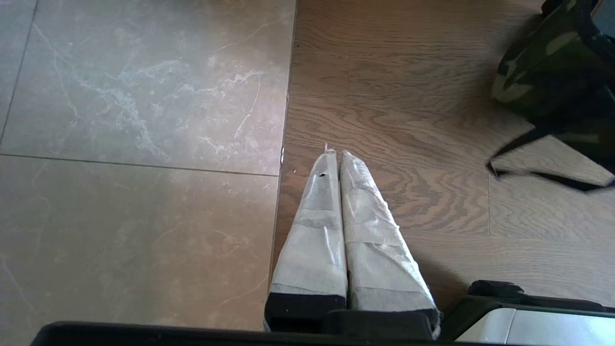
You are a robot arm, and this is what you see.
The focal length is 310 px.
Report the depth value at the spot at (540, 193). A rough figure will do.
I'd estimate 64 cm.
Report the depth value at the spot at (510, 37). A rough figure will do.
I'd estimate 71 cm.
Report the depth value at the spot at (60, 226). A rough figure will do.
I'd estimate 64 cm.
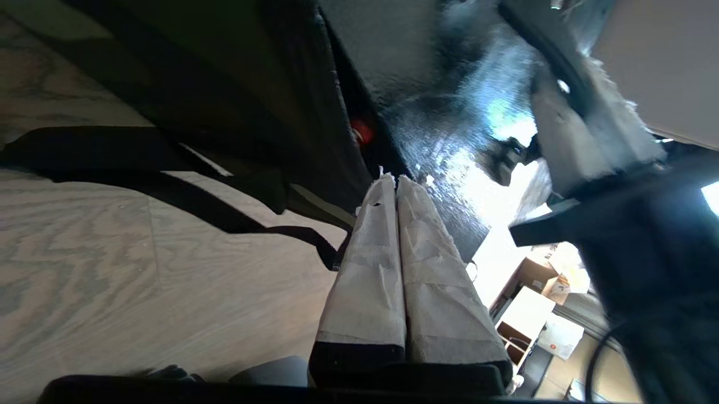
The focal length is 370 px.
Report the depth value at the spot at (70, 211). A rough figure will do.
I'd estimate 30 cm.
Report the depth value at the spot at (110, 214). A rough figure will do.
I'd estimate 33 cm.
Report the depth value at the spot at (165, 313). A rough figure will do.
I'd estimate 42 cm.
